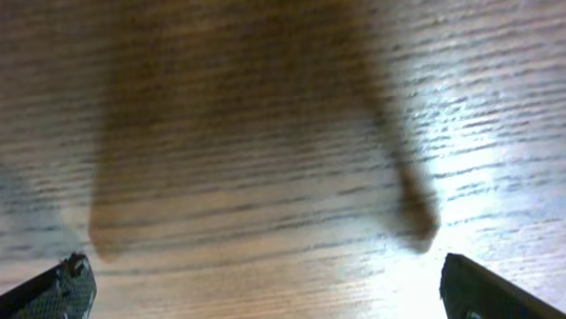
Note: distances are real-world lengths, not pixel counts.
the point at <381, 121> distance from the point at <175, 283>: 7.8 centimeters
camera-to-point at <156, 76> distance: 7.0 centimeters
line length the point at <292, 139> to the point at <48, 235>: 7.4 centimeters
